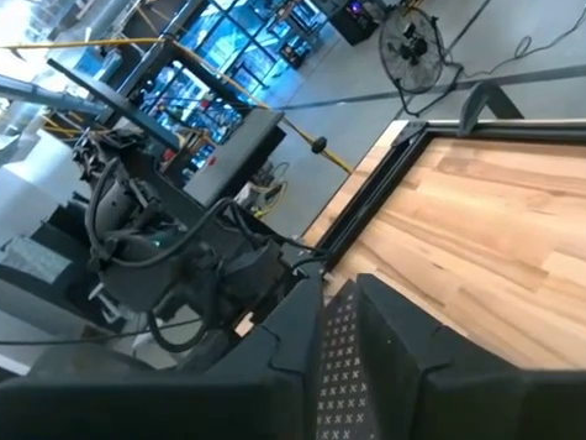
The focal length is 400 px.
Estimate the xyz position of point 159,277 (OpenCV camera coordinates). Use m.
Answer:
(-0.117, 0.050, 0.355)

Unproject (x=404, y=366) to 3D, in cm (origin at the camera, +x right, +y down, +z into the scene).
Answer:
(1.8, 2.4, 6.5)

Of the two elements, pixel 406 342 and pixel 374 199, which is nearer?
pixel 406 342

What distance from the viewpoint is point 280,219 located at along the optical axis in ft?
10.91

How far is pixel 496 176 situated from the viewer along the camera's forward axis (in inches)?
20.81

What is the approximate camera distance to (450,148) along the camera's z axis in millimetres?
646

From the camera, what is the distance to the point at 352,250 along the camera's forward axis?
2.278 ft

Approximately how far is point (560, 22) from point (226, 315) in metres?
2.52

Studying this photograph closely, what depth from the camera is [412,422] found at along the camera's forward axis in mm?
63

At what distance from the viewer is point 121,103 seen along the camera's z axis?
3.605 feet

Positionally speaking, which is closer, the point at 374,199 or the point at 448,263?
the point at 448,263

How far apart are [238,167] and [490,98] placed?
71.6 cm

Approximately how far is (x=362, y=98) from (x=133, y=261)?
11.904ft

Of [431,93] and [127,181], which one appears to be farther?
[431,93]

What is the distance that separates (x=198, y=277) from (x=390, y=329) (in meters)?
0.37

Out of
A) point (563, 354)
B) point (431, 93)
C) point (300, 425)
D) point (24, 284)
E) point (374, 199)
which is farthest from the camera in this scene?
point (24, 284)

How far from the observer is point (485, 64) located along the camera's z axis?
243.9 cm

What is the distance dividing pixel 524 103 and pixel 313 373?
7.399 feet

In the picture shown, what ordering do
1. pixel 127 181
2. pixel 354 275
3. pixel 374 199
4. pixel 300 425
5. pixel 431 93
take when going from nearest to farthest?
pixel 300 425 < pixel 127 181 < pixel 354 275 < pixel 374 199 < pixel 431 93

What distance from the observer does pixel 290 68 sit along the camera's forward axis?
547.3 centimetres

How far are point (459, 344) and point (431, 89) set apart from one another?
297.8 cm

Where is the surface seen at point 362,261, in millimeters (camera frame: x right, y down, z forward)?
(113, 68, 653)

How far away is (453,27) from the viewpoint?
3109mm
